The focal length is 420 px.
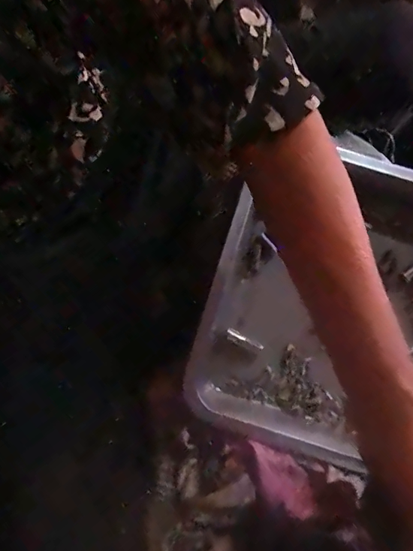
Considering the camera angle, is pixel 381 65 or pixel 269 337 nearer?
pixel 269 337

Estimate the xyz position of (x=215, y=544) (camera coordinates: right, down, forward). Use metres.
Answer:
(0.007, 0.226, 0.357)

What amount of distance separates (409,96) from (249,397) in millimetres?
502

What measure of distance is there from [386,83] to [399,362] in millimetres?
530

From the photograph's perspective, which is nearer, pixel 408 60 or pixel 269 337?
pixel 269 337

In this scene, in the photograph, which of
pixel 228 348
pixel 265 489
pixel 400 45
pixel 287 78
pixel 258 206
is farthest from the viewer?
pixel 400 45

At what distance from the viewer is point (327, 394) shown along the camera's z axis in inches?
16.54

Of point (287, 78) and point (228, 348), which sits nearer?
point (287, 78)

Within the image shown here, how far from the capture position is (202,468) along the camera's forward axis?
14.67 inches

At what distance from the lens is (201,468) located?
373mm

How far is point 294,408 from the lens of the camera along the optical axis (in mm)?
412

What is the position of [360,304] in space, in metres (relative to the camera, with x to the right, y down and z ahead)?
(0.100, 0.019, 0.277)

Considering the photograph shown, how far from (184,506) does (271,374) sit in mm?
142

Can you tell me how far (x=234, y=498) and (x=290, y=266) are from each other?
19.7cm

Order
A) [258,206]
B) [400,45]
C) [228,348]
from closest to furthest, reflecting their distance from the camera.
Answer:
[258,206]
[228,348]
[400,45]

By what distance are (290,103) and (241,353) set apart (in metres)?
0.242

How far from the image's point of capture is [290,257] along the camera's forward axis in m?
0.311

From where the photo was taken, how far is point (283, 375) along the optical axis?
1.381ft

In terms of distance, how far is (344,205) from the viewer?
273 mm

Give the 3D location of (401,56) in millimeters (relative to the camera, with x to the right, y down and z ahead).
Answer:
(276, -310, 600)

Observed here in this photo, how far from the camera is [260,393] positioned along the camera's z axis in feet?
1.366

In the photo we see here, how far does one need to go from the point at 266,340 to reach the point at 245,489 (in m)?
0.138

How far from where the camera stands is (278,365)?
424 millimetres
